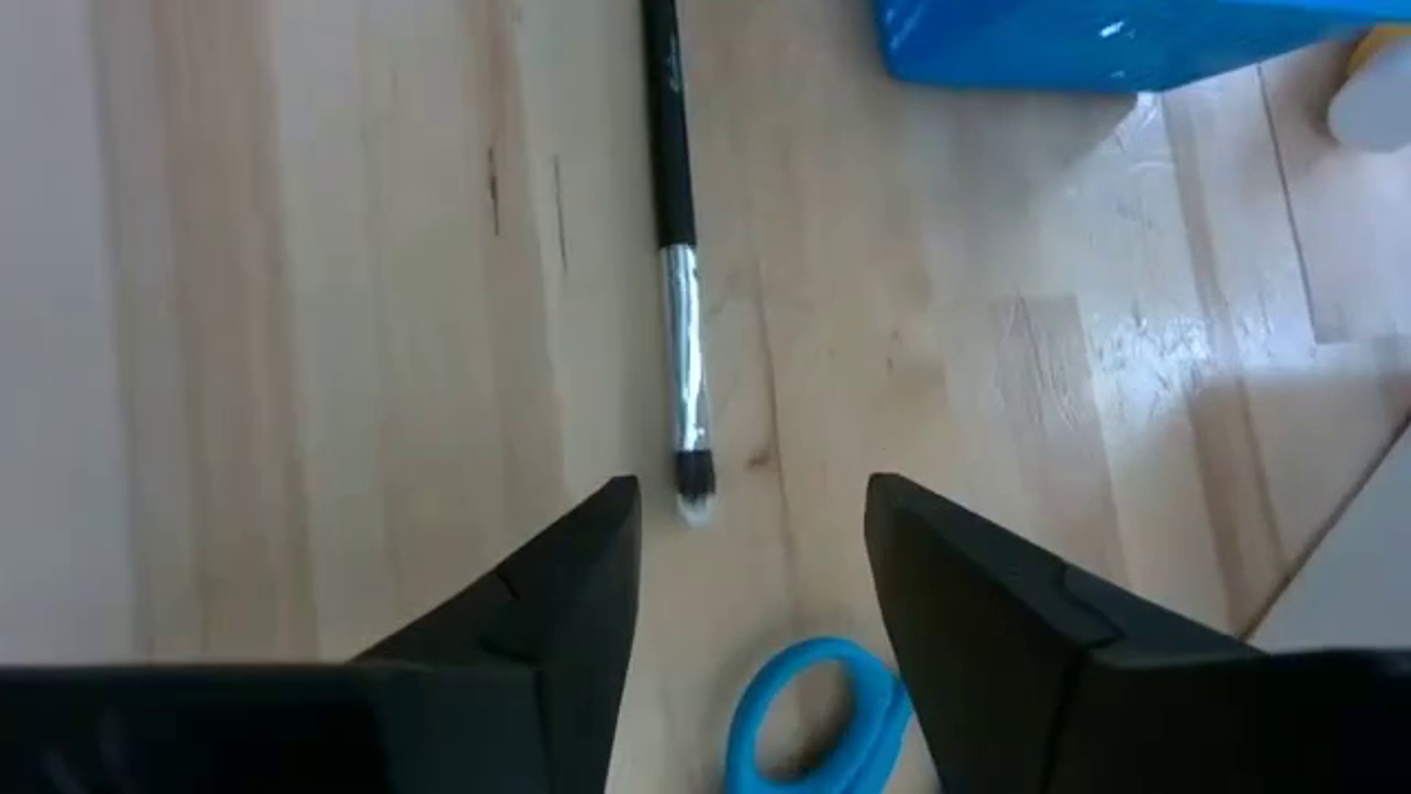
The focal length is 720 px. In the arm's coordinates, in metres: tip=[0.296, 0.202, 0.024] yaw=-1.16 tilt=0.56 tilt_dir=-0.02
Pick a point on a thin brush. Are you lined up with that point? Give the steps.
Thin brush: pixel (693, 384)
Where the gripper would land: (710, 510)
Error right in the picture ≈ -0.004 m
Error up in the picture ≈ 0.024 m
Picture right, in the arm's axes = (cos(yaw), sin(yaw)) = (cos(-1.16), sin(-1.16)) = (0.399, -0.917)
Picture up, in the arm's axes = (-sin(yaw), cos(yaw)) = (0.917, 0.399)
Move = error right * picture right + error up * picture up = -0.004 * (0.399, -0.917) + 0.024 * (0.917, 0.399) = (0.020, 0.013) m
Goal = tip + move = (0.296, 0.202) + (0.020, 0.013) = (0.316, 0.215) m
Distance to move = sqrt(0.020^2 + 0.013^2) = 0.024 m
Lined up (within 0.02 m)? 0.024 >= 0.02, so no
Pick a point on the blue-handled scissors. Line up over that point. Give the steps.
Blue-handled scissors: pixel (874, 726)
Where the gripper would land: (710, 510)
Error right in the picture ≈ 0.034 m
Error up in the picture ≈ -0.043 m
Picture right, in the arm's axes = (cos(yaw), sin(yaw)) = (cos(-1.16), sin(-1.16)) = (0.399, -0.917)
Picture up, in the arm's axes = (-sin(yaw), cos(yaw)) = (0.917, 0.399)
Move = error right * picture right + error up * picture up = 0.034 * (0.399, -0.917) + (-0.043) * (0.917, 0.399) = (-0.026, -0.048) m
Goal = tip + move = (0.296, 0.202) + (-0.026, -0.048) = (0.270, 0.154) m
Distance to move = sqrt((-0.026)^2 + (-0.048)^2) = 0.055 m
Lined up to begin with (within 0.02 m)? 0.055 >= 0.02, so no
